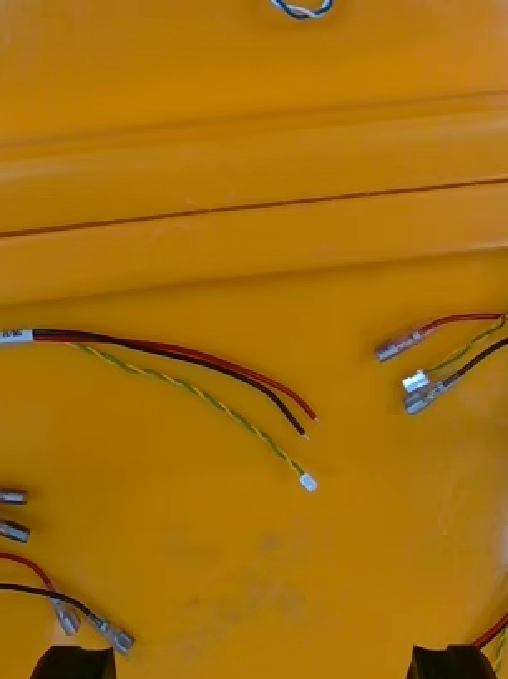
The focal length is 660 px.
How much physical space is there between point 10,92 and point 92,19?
3.2 cm

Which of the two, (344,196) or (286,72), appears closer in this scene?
(344,196)

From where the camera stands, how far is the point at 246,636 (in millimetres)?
258

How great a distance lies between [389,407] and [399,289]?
0.04 m

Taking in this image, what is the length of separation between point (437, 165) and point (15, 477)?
17.6 cm

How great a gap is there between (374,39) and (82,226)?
0.11 m

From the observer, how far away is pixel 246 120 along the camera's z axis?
199 millimetres

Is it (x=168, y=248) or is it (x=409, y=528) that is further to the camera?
(x=409, y=528)

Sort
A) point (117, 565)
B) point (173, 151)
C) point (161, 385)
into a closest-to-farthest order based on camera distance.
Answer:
point (173, 151)
point (161, 385)
point (117, 565)

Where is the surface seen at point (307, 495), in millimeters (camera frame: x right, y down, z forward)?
(20, 57, 239)

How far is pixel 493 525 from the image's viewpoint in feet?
0.81

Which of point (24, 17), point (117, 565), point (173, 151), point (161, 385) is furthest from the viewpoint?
point (117, 565)

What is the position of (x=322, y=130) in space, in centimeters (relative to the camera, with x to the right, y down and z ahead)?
(1.5, -4.5, 14.2)

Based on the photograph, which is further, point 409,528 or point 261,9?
point 409,528

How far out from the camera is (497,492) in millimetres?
242

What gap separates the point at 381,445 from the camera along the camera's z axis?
0.769 feet

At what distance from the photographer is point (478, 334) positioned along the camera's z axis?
0.729 ft

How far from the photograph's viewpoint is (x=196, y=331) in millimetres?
219

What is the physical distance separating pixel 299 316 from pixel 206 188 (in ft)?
0.27

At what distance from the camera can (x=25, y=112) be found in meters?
0.20

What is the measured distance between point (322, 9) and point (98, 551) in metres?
0.20

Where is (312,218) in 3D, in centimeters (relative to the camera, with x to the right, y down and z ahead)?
(1.3, -2.7, 14.6)

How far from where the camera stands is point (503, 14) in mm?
194
